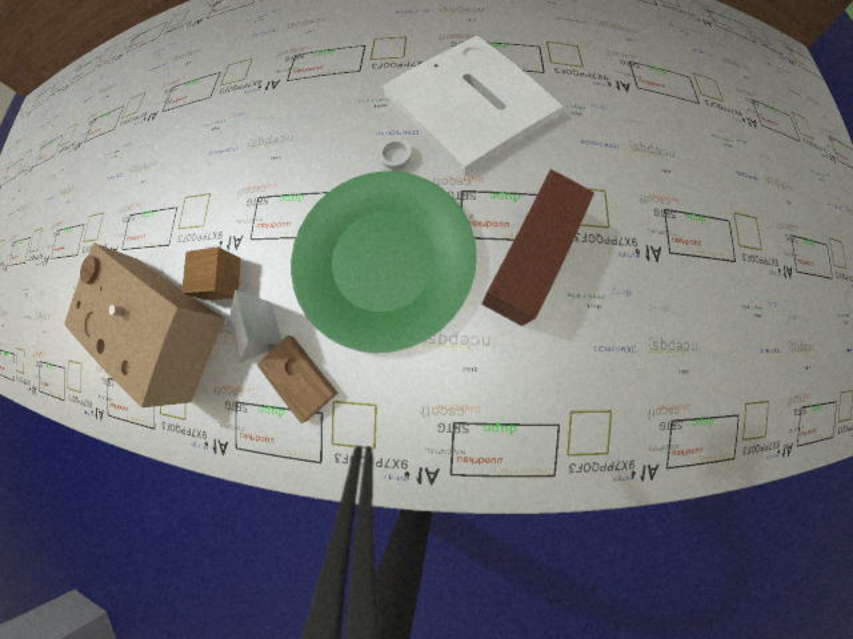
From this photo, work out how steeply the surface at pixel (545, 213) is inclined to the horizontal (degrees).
0°
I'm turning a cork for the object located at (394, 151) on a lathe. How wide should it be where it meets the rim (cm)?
2.2cm
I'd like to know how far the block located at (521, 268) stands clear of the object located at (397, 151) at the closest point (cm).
11.7cm
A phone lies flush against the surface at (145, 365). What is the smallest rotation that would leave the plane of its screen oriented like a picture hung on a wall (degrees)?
89°
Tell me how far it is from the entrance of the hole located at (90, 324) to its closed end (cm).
0.3cm
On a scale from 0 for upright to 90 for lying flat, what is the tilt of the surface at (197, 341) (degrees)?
0°
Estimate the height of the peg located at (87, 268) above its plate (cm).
0.7cm
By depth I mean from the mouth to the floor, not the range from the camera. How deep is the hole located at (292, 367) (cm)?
0.6cm
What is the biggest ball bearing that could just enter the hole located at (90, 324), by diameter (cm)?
2.5cm
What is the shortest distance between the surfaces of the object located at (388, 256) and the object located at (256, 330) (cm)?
3.0cm
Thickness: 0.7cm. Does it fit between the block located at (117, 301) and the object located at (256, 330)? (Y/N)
N
